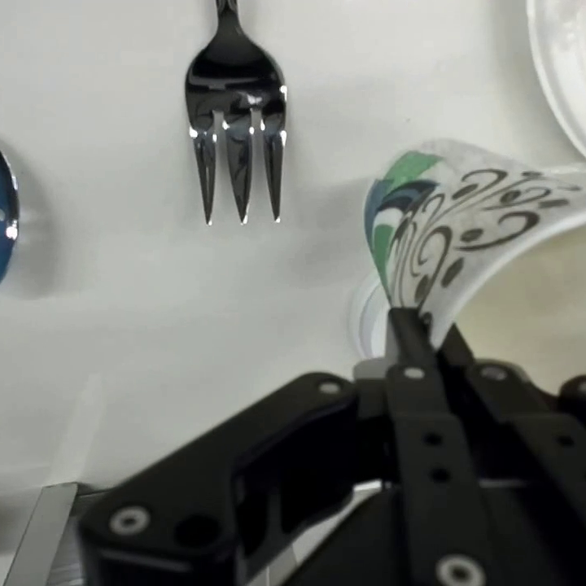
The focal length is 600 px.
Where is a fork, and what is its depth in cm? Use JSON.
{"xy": [236, 85], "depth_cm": 24.7}
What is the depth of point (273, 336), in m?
0.320
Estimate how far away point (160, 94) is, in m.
0.255
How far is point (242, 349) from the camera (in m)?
0.323
